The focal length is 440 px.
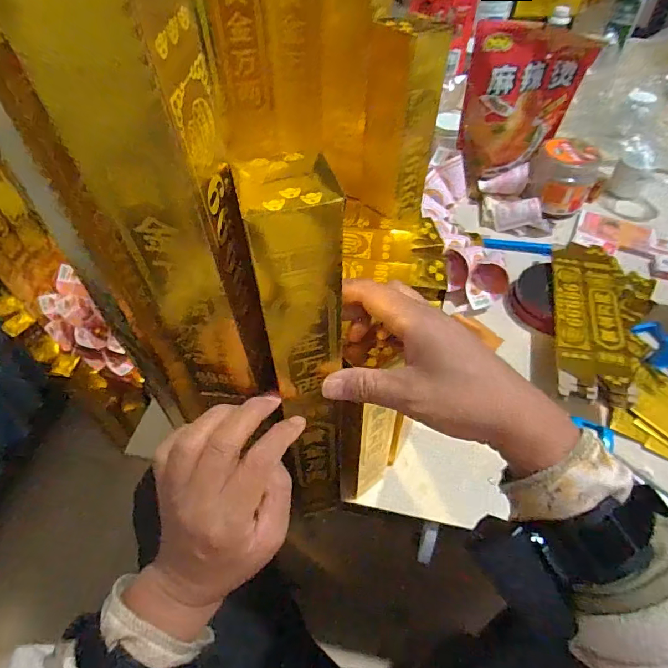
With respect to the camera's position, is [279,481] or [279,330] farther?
[279,481]

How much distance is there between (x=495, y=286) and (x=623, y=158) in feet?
1.35

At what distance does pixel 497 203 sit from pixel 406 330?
23.88 inches

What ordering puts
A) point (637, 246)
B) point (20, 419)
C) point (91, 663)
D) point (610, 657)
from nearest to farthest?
point (610, 657) < point (91, 663) < point (637, 246) < point (20, 419)

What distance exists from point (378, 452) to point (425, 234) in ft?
0.69

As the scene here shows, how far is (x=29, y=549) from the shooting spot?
3.107 ft

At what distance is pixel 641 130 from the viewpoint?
0.78 m

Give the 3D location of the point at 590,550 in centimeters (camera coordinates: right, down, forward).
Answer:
(13.9, 11.7, 24.1)

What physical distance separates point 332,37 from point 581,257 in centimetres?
48.9

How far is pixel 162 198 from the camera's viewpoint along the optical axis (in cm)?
17.4

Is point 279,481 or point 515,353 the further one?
point 515,353

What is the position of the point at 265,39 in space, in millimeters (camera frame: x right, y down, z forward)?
(-55, -236, 355)

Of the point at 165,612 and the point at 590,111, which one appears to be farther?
the point at 590,111

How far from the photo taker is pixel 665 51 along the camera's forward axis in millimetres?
935

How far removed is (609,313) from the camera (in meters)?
0.59

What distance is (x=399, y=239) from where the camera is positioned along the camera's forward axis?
0.40 meters

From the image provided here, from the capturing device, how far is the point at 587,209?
82.2 centimetres

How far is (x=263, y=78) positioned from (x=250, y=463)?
0.32 meters

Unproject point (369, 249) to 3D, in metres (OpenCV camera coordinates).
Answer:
(0.031, -0.075, 0.393)

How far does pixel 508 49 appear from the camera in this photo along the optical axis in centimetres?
67.7

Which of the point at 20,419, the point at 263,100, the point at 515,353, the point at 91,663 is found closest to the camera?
the point at 91,663

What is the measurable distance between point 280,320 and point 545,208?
702 mm

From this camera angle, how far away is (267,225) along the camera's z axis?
7.35 inches
